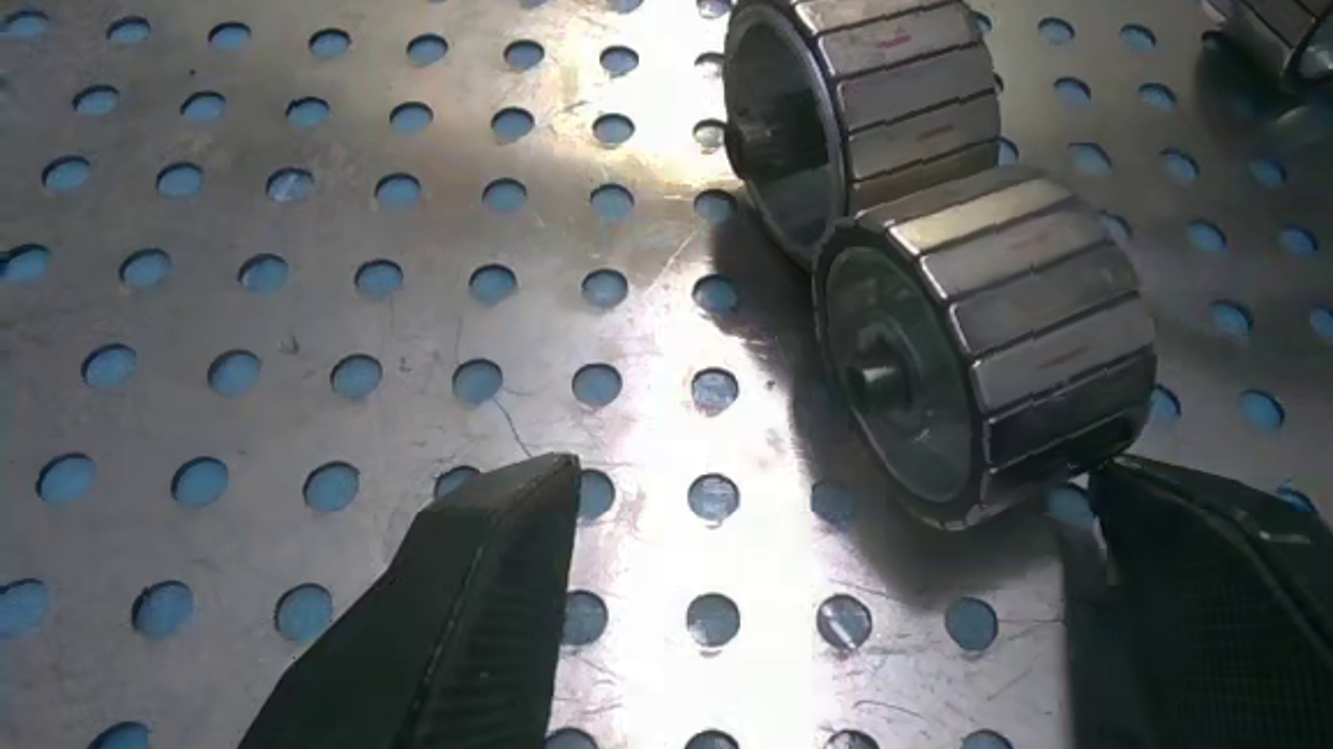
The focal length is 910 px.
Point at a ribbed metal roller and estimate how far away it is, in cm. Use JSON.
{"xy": [859, 72], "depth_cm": 11.1}
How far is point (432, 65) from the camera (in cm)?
14.6
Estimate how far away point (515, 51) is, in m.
0.149
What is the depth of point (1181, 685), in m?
0.083
